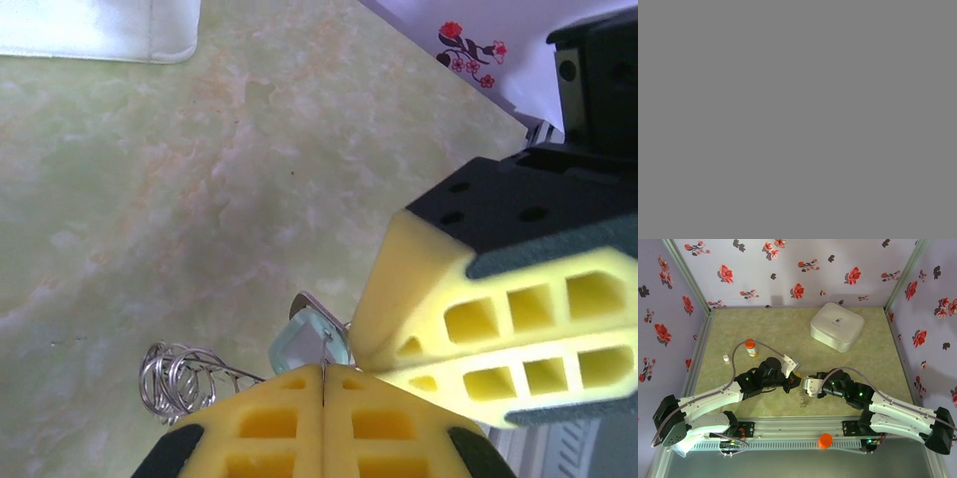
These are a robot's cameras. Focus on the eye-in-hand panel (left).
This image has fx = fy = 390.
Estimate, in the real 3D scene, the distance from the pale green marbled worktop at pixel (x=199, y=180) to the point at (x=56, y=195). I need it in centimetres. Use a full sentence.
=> The distance separating the pale green marbled worktop at pixel (x=199, y=180) and the point at (x=56, y=195) is roughly 10.0 centimetres.
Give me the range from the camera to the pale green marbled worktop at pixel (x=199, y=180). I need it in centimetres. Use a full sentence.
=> The pale green marbled worktop at pixel (x=199, y=180) has a depth from the camera of 31.9 centimetres.
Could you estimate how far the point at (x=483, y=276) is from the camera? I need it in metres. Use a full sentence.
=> The point at (x=483, y=276) appears at a camera distance of 0.076 metres.
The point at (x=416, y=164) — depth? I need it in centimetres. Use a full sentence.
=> Seen from the camera, the point at (x=416, y=164) lies at a depth of 42.9 centimetres.
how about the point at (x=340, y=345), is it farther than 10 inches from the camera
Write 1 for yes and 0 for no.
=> 0
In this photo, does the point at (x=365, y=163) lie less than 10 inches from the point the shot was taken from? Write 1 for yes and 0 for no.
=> 0
